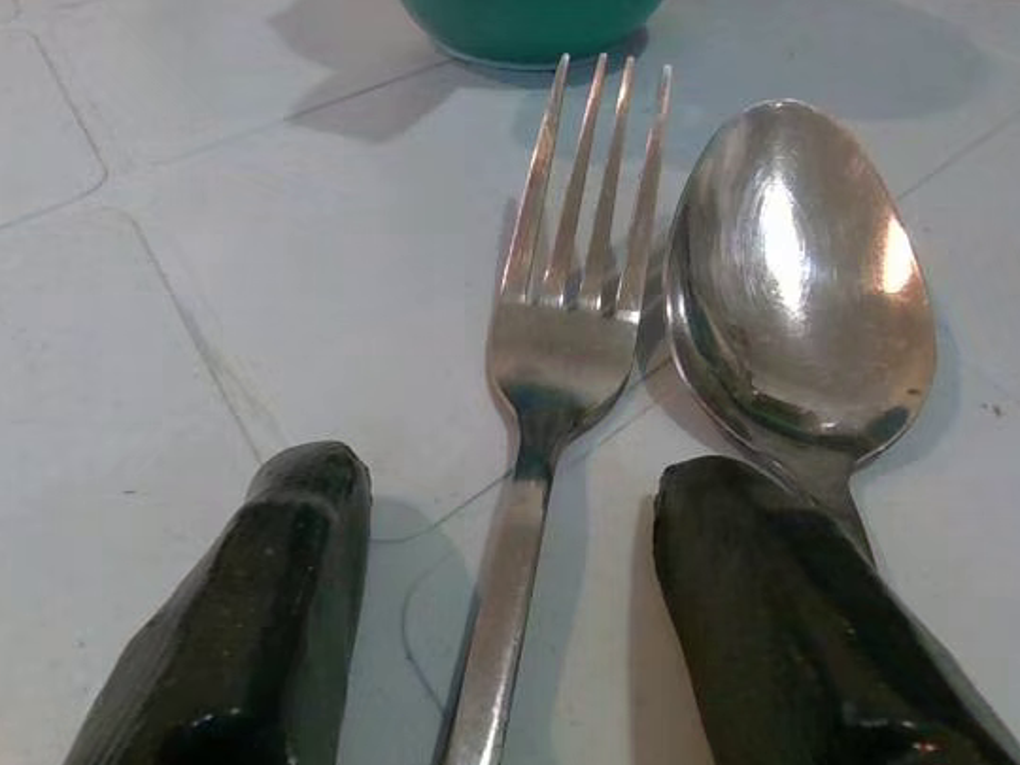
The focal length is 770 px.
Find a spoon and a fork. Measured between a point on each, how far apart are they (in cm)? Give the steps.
Spoon: at (801, 327), depth ≈ 11.4 cm
Fork: at (563, 337), depth ≈ 12.0 cm
Offset in the image plane ≈ 3.4 cm
Depth offset = 12.0 − 11.4 = 0.6 cm
Straight-line distance = √(offset in the image plane² + depth offset²) = √(3.4² + 0.6²) = 3.5 cm
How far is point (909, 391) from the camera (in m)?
0.11
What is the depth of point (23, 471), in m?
0.11
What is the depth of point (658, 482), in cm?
10.8
